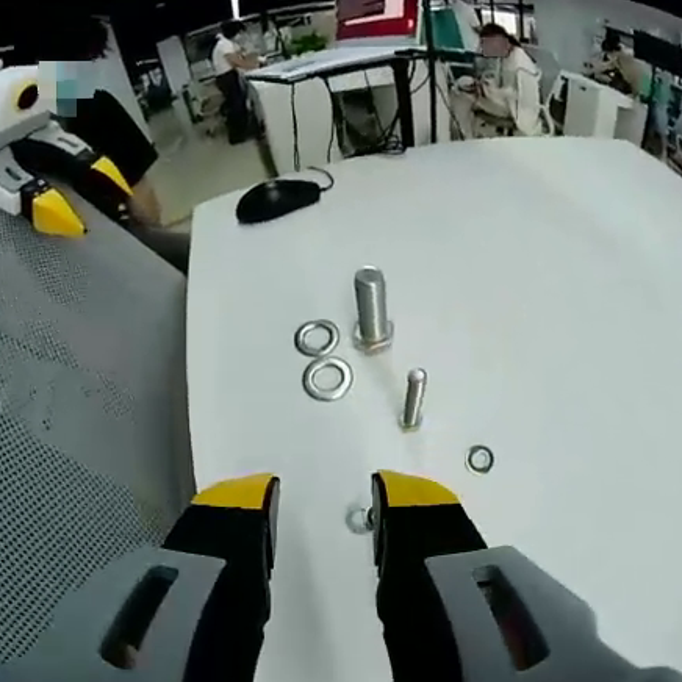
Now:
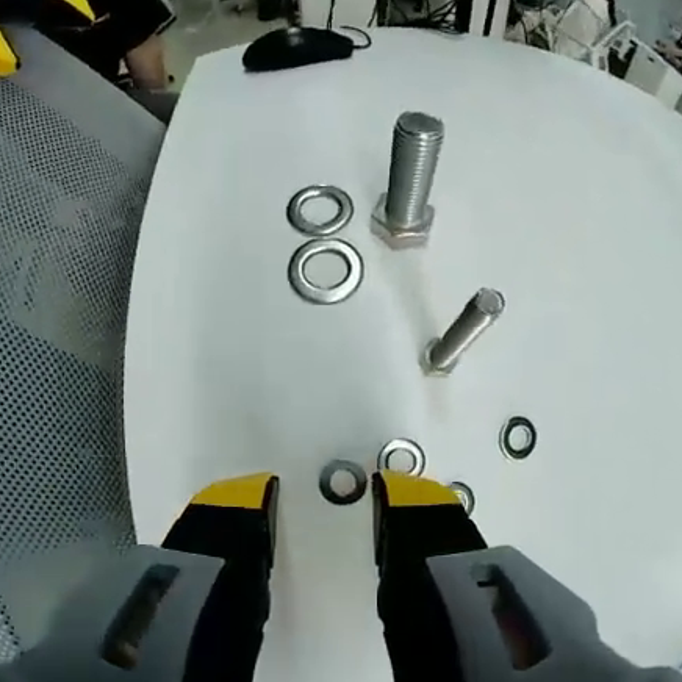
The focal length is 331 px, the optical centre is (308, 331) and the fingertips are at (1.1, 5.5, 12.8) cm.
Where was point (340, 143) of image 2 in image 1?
[320, 283]
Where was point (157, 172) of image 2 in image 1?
[188, 323]
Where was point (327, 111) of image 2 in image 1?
[309, 257]
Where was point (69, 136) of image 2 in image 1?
[116, 289]
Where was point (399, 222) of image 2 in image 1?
[371, 338]
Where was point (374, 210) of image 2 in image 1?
[353, 333]
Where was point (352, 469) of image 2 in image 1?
[365, 508]
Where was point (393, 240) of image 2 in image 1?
[369, 350]
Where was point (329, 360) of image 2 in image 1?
[338, 436]
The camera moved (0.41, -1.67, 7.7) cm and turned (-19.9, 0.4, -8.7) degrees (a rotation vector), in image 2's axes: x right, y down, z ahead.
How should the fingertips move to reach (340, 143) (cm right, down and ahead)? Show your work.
Same point in image 1: (320, 283)
Lens distortion: too large to triangulate
Estimated depth ≈ 19.3 cm
Right of the camera ≈ 2.1 cm
Down from the camera ≈ -12.5 cm
Offset = (right, down, depth) − fingertips = (2.1, -12.5, 19.3) − (1.1, 5.5, 12.8) = (1.0, -18.0, 6.5) cm
Between the fingers? no
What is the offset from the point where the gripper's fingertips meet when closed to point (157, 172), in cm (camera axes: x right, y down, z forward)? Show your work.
Same point in image 1: (188, 323)
Lens distortion: too large to triangulate
Estimated depth ≈ 20.8 cm
Right of the camera ≈ -11.3 cm
Down from the camera ≈ -11.9 cm
Offset = (right, down, depth) − fingertips = (-11.3, -11.9, 20.8) − (1.1, 5.5, 12.8) = (-12.4, -17.4, 8.0) cm
Between the fingers? no
